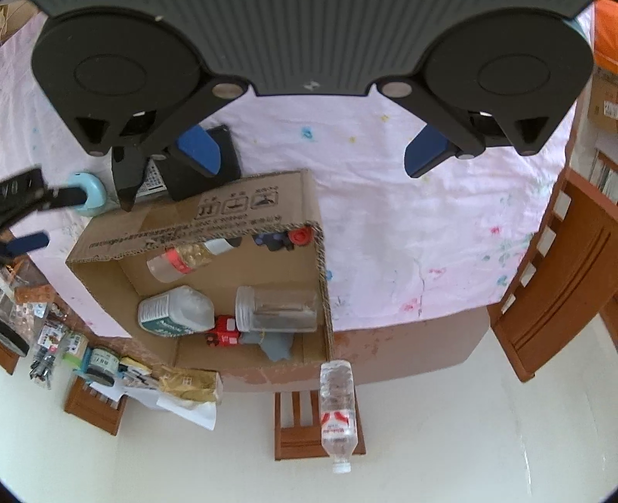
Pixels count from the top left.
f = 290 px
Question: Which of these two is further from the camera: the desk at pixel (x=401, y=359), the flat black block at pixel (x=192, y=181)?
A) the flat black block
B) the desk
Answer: B

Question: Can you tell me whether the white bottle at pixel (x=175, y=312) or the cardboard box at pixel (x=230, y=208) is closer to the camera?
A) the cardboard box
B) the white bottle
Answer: A

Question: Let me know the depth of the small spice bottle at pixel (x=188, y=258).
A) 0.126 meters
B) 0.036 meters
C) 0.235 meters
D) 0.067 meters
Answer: C

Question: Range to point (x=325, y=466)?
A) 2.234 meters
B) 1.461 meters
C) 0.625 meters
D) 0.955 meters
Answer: D

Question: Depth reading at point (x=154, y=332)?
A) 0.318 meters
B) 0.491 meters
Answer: A

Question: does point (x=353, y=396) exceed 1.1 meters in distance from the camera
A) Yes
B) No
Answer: B

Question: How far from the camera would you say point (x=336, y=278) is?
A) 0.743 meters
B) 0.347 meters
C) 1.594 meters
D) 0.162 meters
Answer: B

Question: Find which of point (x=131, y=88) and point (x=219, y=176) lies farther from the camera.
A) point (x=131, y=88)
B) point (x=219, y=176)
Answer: B

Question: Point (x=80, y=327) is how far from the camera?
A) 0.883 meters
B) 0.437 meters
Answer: B

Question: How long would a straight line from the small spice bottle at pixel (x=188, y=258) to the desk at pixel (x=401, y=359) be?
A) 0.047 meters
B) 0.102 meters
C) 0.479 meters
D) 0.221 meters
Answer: C

